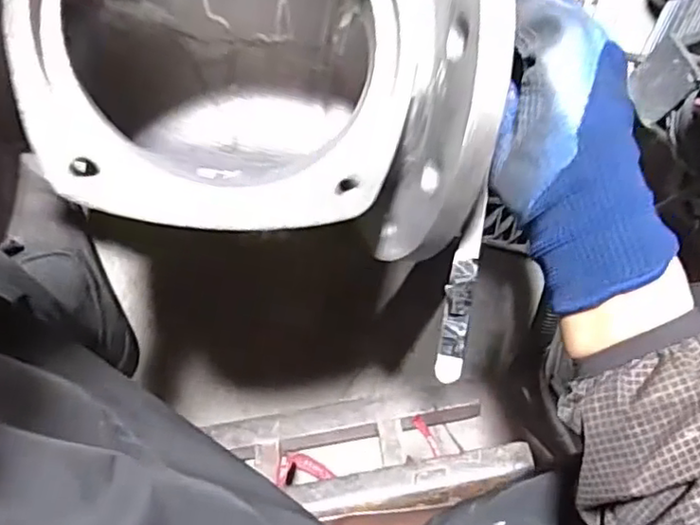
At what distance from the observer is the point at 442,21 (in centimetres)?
29.4

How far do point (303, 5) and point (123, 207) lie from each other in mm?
165

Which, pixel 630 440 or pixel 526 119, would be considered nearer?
pixel 630 440

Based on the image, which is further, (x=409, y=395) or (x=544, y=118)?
(x=409, y=395)

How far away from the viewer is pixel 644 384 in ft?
0.83

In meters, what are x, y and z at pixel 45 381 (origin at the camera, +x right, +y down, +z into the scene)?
(-0.151, 0.061, 0.336)

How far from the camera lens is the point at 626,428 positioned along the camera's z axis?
249mm

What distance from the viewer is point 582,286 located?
281 millimetres

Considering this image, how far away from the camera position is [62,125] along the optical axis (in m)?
0.27

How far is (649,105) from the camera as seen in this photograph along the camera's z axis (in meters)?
0.56

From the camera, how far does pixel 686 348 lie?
25.5 centimetres

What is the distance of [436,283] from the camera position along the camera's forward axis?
65.3cm

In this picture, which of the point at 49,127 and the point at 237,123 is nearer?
the point at 49,127

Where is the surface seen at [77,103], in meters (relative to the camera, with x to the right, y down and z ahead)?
(-0.105, -0.061, 0.268)

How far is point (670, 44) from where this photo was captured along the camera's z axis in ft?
1.74

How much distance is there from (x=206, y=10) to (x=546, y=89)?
19.4cm

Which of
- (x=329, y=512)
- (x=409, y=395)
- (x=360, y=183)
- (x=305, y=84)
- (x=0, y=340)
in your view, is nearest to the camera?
(x=360, y=183)

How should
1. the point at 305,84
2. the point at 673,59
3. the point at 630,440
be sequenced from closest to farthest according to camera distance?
the point at 630,440 → the point at 305,84 → the point at 673,59

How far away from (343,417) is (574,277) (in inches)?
16.18

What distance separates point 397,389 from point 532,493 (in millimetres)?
312

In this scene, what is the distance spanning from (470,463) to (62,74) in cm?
34.8

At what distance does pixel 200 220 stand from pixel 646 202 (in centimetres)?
19.7

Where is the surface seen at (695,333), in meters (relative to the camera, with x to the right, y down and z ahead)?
(0.151, 0.031, 0.263)
